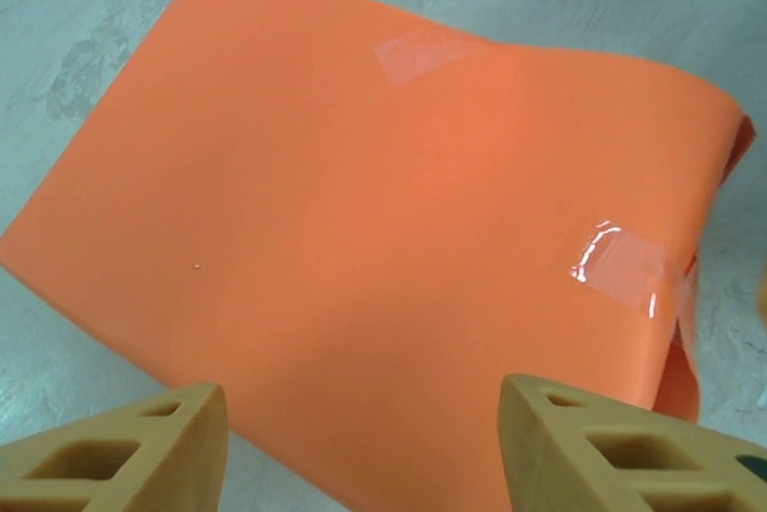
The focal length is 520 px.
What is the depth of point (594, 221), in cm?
14.6
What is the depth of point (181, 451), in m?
0.073
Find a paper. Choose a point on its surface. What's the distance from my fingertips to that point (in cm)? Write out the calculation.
Where the fingertips would meet: at (358, 400), depth ≈ 9.4 cm
Paper: at (373, 203), depth ≈ 16.4 cm
Forward = object depth - fingertip depth = 16.4 - 9.4 = 7.0 cm
Right of the fingertips ≈ 0.5 cm
Down from the fingertips ≈ -3.7 cm
Straight-line distance = √(forward² + right² + down²) = √(7.0² + 0.5² + (-3.7)²) = 7.9 cm
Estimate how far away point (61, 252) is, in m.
0.179
